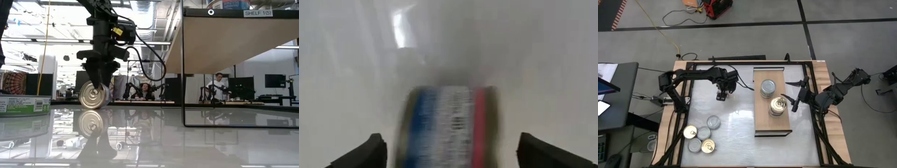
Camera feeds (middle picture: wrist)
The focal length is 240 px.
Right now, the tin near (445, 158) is 7 millimeters from the gripper tips.
